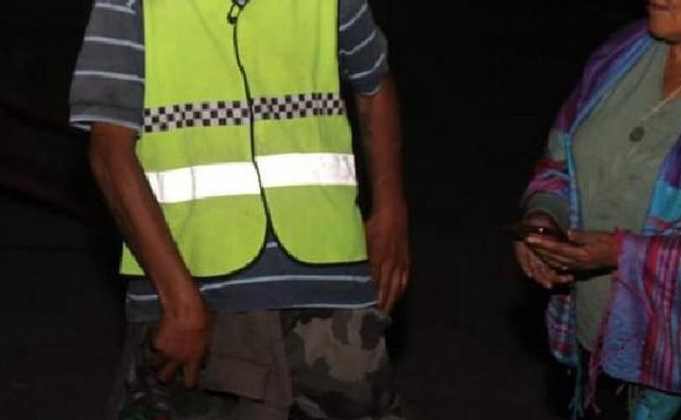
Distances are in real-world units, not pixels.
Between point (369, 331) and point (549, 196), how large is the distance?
0.52 m

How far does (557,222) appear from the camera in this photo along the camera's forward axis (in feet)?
13.4

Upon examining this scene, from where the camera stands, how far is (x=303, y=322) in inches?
160

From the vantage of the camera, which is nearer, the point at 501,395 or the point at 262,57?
the point at 262,57

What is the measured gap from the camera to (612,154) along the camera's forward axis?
4024 millimetres

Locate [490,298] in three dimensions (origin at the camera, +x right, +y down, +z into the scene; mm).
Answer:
(713, 424, 8892)

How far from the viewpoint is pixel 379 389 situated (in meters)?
4.12

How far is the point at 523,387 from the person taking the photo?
7.43m

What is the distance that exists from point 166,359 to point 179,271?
0.67 feet

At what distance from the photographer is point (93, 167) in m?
3.95

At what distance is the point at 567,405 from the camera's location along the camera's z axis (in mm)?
7080

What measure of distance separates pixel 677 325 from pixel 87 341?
173 inches

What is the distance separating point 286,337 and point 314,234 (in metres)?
0.24

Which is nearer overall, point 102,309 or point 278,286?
point 278,286

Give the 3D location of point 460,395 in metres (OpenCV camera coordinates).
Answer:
(0.47, 0.73, 7.30)

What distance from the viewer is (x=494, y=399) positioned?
7265 millimetres

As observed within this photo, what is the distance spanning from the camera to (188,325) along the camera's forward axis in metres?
3.85

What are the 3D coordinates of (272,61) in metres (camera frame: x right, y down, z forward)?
(-0.15, -0.33, 4.06)

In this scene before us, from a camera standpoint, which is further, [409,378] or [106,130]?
[409,378]

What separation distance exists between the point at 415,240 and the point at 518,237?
6235 millimetres

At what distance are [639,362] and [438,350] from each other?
4050 millimetres
